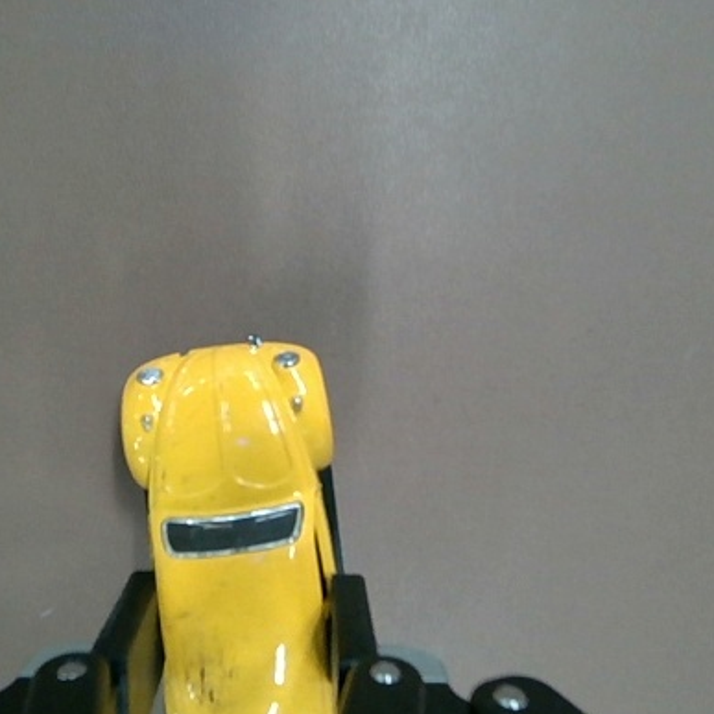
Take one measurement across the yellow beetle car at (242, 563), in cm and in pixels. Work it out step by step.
True span ≈ 3.8 cm
Endpoints: (155, 578), (334, 549)
Apparent span = √((334 - 155)² + (578 - 549)²) = 181 px
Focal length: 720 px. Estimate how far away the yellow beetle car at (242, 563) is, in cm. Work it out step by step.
Distance = focal length × true span / apparent span = 720 × 3.8 / 181 = 15.1 cm
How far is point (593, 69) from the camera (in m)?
0.192
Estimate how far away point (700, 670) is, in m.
0.201
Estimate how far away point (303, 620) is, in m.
0.145
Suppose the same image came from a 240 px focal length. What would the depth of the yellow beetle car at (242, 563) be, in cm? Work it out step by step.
Distance = focal length × true span / apparent span = 240 × 3.8 / 181 = 5.0 cm
